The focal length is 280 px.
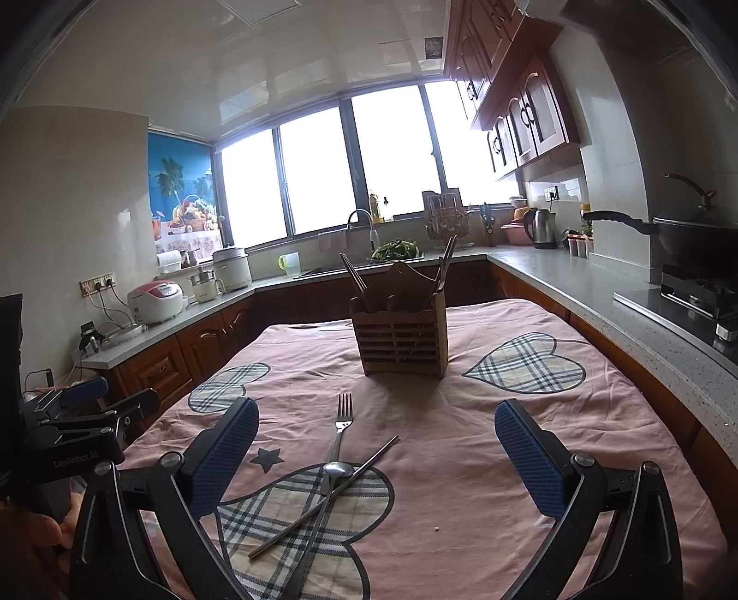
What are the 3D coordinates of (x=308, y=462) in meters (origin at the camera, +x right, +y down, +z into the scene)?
(-0.079, 0.175, 0.303)

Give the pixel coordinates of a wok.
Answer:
[687, 240]

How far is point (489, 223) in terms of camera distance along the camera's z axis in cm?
171.6

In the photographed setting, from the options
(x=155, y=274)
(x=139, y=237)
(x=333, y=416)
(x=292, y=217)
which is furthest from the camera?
(x=292, y=217)

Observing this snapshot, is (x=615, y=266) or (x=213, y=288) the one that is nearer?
(x=615, y=266)

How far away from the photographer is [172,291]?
1.23m

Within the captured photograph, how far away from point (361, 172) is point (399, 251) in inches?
35.19

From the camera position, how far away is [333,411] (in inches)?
16.07

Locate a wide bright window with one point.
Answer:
[351,171]

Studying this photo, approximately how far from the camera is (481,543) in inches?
6.55

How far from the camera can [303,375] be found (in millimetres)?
528

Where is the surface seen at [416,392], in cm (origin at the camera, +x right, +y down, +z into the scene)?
(6.3, 11.5, 41.9)

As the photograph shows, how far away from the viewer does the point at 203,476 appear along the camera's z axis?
0.06 m

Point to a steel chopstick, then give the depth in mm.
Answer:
(334,493), 251 mm

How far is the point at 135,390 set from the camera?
804 millimetres

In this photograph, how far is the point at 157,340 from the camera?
37.82 inches

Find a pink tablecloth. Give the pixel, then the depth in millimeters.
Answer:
(461, 439), 297 millimeters

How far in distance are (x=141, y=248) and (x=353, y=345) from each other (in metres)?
1.70

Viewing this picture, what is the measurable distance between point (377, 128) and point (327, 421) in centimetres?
235.3

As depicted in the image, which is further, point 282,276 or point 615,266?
point 282,276

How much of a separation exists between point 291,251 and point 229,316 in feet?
3.00
